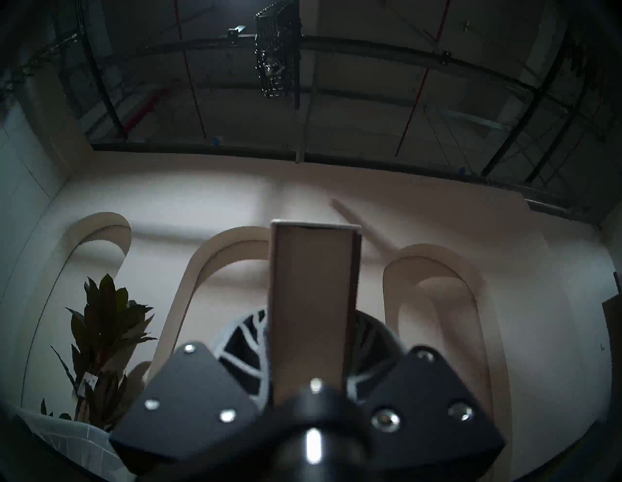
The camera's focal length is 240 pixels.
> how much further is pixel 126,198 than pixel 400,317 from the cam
roughly 0.25 m
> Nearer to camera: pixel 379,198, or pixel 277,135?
pixel 379,198
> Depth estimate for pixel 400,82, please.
roughly 3.05 m
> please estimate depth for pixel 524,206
roughly 2.01 m
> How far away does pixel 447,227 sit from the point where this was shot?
roughly 1.80 m
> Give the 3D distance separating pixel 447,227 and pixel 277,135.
roughly 2.89 m
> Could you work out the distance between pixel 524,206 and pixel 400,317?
roughly 1.78 m
